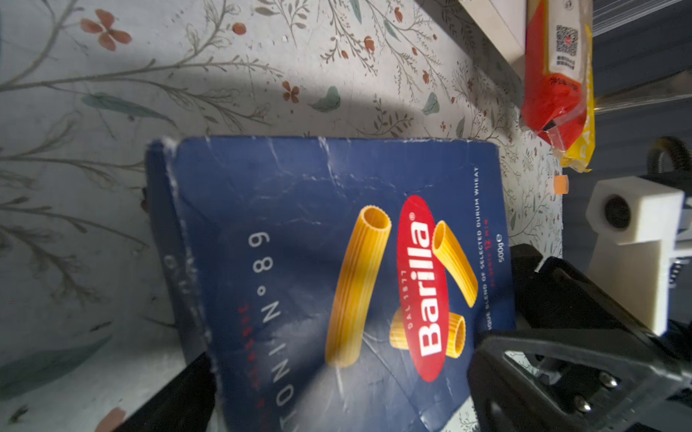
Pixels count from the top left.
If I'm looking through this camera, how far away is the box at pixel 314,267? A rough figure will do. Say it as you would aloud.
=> Nine centimetres
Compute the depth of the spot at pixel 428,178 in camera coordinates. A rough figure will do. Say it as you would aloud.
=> Thirteen centimetres
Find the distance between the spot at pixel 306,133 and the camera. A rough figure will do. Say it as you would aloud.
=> Sixteen centimetres
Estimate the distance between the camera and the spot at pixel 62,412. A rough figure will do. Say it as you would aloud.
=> Nine centimetres
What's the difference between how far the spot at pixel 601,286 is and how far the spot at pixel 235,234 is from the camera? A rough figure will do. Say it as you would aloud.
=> Eleven centimetres
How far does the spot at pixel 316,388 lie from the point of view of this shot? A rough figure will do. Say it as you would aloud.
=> Nine centimetres
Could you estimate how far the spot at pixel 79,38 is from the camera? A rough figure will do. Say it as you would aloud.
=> Ten centimetres
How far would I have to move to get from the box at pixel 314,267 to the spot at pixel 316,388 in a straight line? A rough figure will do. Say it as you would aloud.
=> Four centimetres
